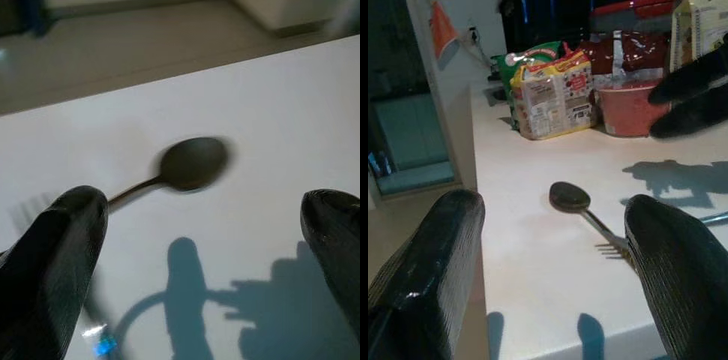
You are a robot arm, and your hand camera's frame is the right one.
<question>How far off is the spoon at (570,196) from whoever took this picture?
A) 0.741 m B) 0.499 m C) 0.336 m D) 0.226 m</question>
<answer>C</answer>
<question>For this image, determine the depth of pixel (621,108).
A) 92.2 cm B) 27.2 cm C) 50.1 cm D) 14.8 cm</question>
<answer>C</answer>
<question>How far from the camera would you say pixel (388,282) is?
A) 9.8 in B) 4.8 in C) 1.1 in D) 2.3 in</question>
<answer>D</answer>
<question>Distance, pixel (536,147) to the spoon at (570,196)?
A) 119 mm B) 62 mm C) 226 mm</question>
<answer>C</answer>
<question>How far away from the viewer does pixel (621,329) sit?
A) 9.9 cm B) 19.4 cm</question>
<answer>B</answer>
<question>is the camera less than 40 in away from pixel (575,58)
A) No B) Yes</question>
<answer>B</answer>
